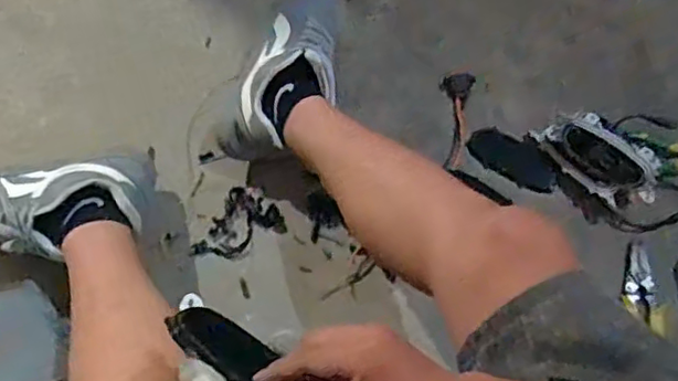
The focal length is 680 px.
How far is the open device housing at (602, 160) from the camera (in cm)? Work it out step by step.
Opposite edges: (545, 127), (653, 200)
True size ≈ 16.9 cm
Size in pixels = √((653 − 545)² + (200 − 127)²) = 130 px
Depth = focal length × true size / size in pixels = 680 × 16.9 / 130 = 88.4 cm
